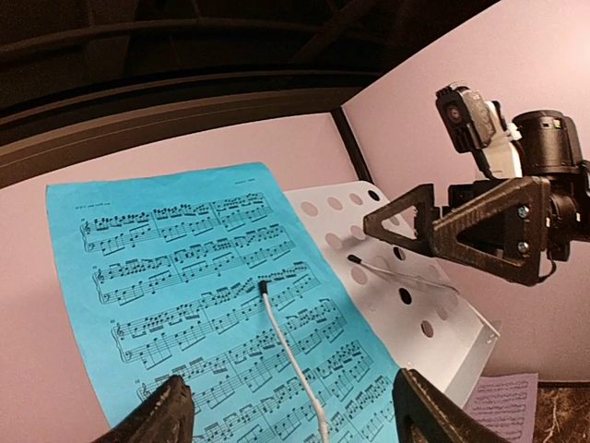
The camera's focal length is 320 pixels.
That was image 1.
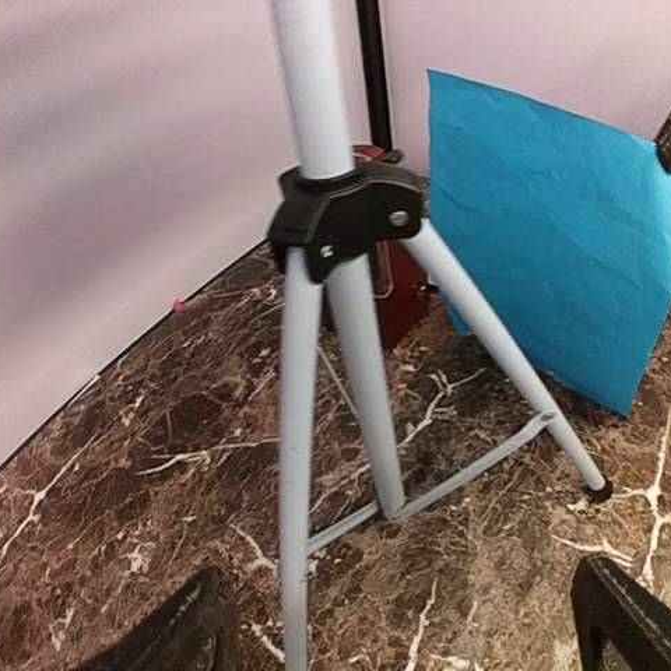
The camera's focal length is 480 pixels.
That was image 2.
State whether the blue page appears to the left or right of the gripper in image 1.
Left.
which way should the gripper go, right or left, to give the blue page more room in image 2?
Left.
